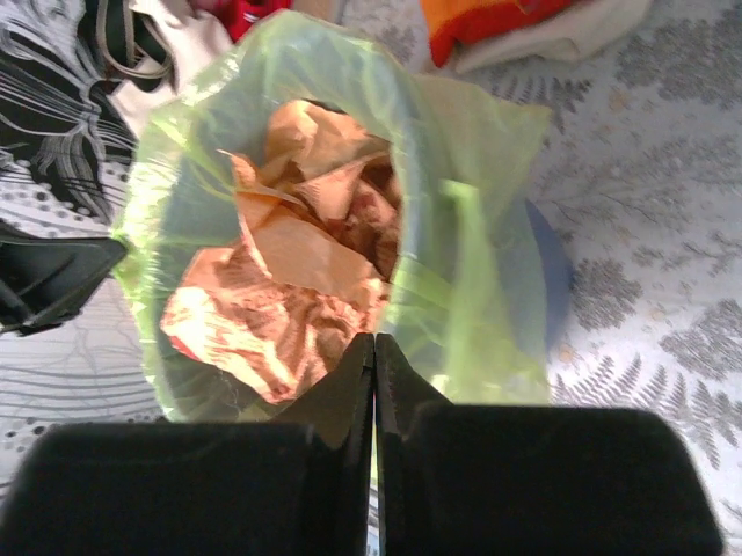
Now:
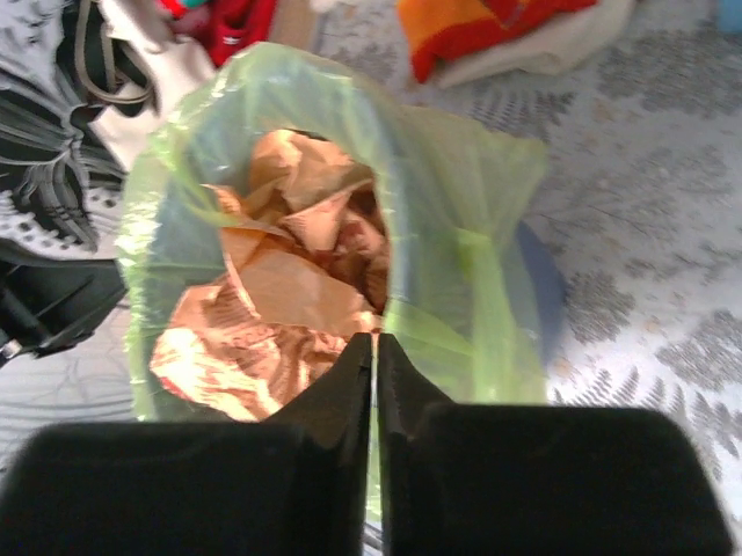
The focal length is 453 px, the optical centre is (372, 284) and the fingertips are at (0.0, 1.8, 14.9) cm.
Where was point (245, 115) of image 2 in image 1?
[263, 83]
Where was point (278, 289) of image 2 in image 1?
[290, 252]
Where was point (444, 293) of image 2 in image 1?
[451, 257]
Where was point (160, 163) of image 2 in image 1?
[175, 133]
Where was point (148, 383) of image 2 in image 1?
[158, 344]
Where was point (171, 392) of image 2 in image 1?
[180, 352]
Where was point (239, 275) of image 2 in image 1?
[253, 236]
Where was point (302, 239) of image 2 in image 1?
[314, 207]
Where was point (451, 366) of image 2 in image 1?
[455, 330]
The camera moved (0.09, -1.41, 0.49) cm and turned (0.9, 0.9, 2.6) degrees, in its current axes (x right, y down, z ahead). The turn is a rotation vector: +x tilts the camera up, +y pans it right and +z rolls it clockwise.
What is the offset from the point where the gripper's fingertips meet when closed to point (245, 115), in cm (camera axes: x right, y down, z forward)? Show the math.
In image 1: (263, 83)
Lens distortion: small
Without the rotation = (263, 83) rotated by (-0.9, -0.9, -2.6) degrees = (247, 96)
Parallax in y = 96 - 115 = -19 px
Pixels from centre = 96 - 284 = -188 px
Depth = (focal length * move down - pixels from centre * move ahead) / parallax = (453 * (-1.41) - (-188) * 0.49) / (-19) = (-638.73 - (-92.12)) / (-19) = -546.61 / (-19) = 28.8 cm
Right of the camera ≈ -8.2 cm
Down from the camera ≈ -10.9 cm
From the fingertips = (right, down, depth) - fingertips = (-8.2, -10.9, 28.8) - (0.0, 1.8, 14.9) = (-8.2, -12.7, 13.9) cm
Between the fingers? no
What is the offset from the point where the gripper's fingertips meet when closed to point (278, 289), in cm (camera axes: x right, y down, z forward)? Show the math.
In image 1: (290, 252)
Lens distortion: small
Without the rotation = (290, 252) rotated by (-0.9, -0.9, -2.6) degrees = (282, 263)
Parallax in y = 263 - 289 = -26 px
Pixels from centre = 263 - 284 = -21 px
Depth = (focal length * move down - pixels from centre * move ahead) / parallax = (453 * (-1.41) - (-21) * 0.49) / (-26) = (-638.73 - (-10.29)) / (-26) = -628.44 / (-26) = 24.2 cm
Right of the camera = (x - centre x) * depth / focal length = (278 - 372) * 24.2 / 453 = -5.0 cm
Down from the camera = (y - centre y) * depth / focal length = (289 - 284) * 24.2 / 453 = 0.3 cm
From the fingertips = (right, down, depth) - fingertips = (-5.0, 0.3, 24.2) - (0.0, 1.8, 14.9) = (-5.0, -1.5, 9.3) cm
Between the fingers? no
